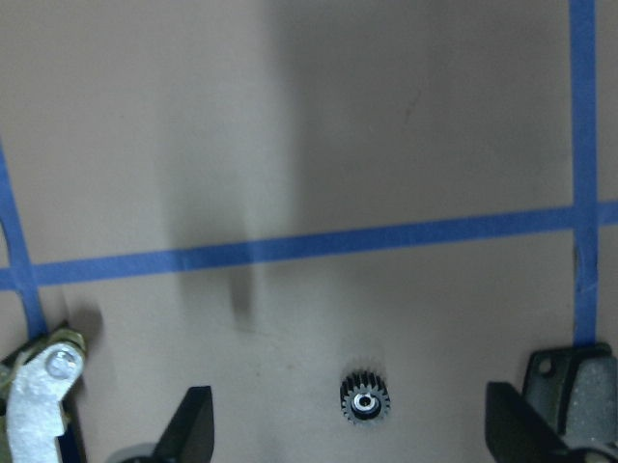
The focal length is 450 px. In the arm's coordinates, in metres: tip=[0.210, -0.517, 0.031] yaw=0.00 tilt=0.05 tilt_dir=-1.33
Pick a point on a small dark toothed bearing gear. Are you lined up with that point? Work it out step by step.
Small dark toothed bearing gear: pixel (365, 400)
Going straight down, the gripper lands at: (339, 347)
Gap right in the image ≈ 0.011 m
Gap up in the image ≈ -0.023 m
Image right, in the arm's axes = (cos(yaw), sin(yaw)) = (cos(0.00), sin(0.00)) = (1.000, 0.000)
Image up, in the arm's axes = (-sin(yaw), cos(yaw)) = (0.000, 1.000)
Move = gap right × image right + gap up × image up = 0.011 × (1.000, 0.000) + (-0.023) × (0.000, 1.000) = (0.011, -0.023) m
Goal = tip + move = (0.210, -0.517) + (0.011, -0.023) = (0.221, -0.540) m
Distance to move = √(0.011² + (-0.023)²) = 0.025 m
Lined up (within 0.02 m)? 0.025 ≥ 0.02, so no
